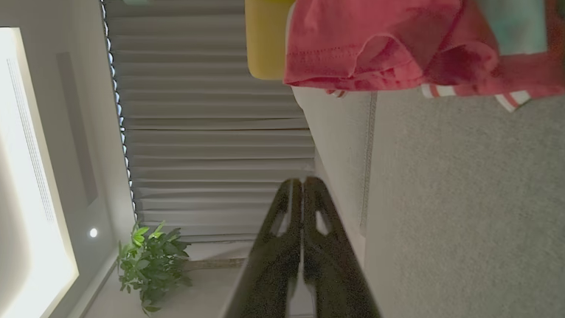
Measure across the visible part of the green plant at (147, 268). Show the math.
Real span ≈ 70.6 cm
Edges: (121, 289), (183, 241)
Span in the image = √((183 - 121)² + (289 - 241)²) = 78 px
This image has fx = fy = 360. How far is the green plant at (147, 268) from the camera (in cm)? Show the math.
Distance from the camera = focal length × real span / span in the image = 360 × 70.6 / 78 = 325.8 cm
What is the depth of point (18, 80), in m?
2.544
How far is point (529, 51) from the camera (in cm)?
13.2
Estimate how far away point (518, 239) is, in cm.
16.0
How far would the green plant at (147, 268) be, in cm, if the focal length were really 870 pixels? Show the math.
Distance from the camera = focal length × real span / span in the image = 870 × 70.6 / 78 = 787.5 cm
